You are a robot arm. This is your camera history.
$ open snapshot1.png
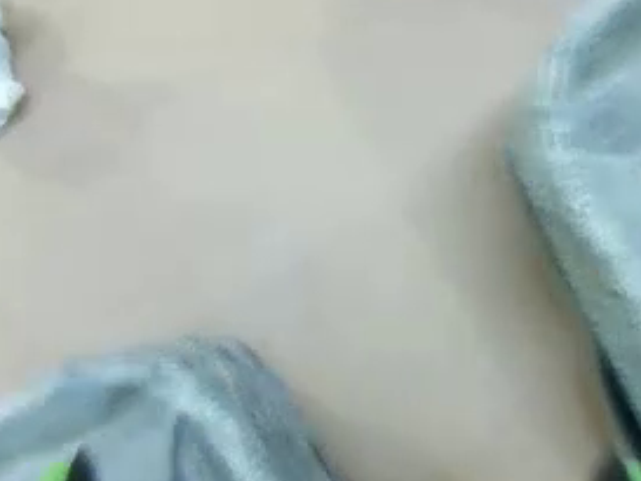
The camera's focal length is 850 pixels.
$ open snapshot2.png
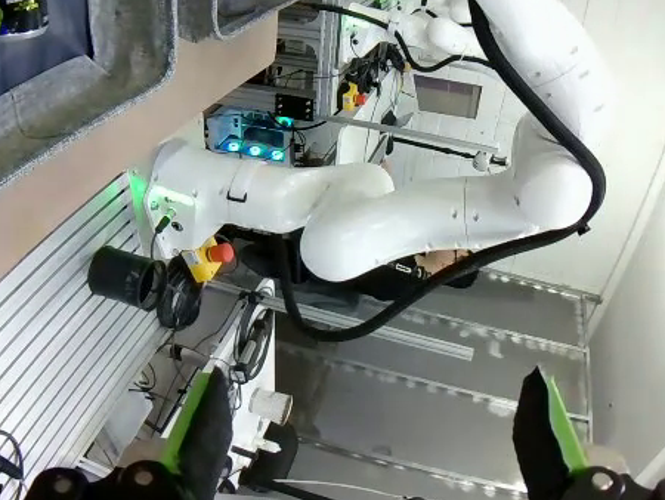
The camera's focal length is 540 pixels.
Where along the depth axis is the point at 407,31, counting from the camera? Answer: 68.6 inches
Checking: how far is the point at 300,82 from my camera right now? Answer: 77.2 inches
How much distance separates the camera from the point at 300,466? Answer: 114.2 inches
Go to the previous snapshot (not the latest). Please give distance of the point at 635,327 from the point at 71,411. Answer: 5.2 inches
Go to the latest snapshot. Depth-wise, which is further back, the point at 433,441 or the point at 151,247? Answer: The point at 433,441
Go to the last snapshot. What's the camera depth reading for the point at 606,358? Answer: 127.1 inches
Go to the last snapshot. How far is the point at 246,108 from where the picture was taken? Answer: 84.6 inches
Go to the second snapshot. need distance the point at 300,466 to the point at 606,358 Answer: 83.2 inches
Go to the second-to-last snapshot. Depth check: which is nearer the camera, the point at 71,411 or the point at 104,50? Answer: The point at 71,411
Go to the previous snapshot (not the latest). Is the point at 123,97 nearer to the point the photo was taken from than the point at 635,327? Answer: Nope
